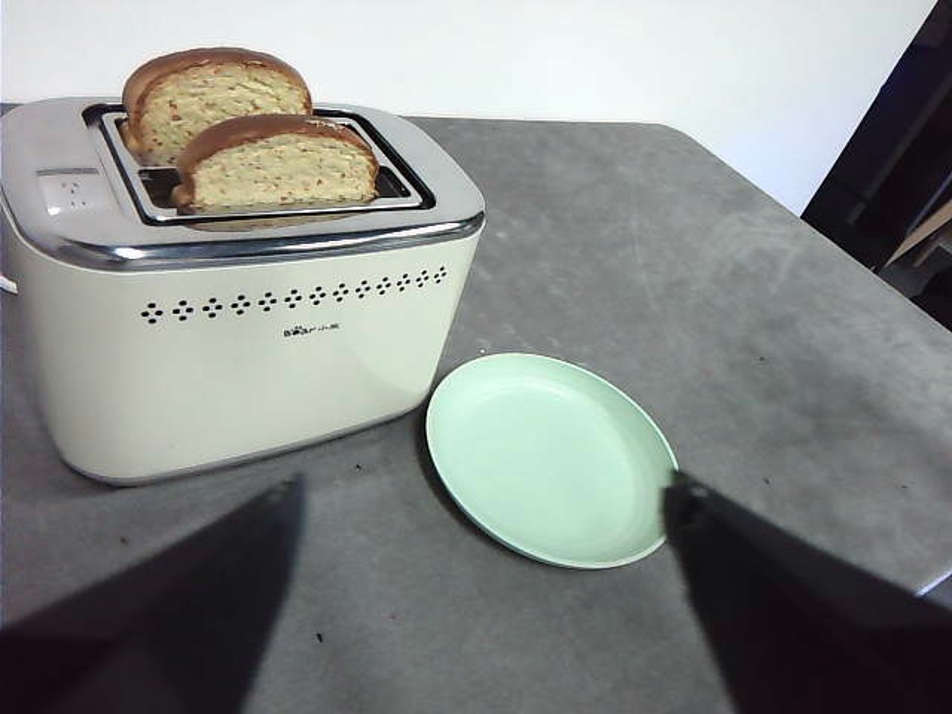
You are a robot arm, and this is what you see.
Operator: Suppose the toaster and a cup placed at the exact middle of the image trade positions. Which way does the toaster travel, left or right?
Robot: right
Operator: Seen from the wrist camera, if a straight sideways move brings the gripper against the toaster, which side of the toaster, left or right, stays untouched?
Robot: left
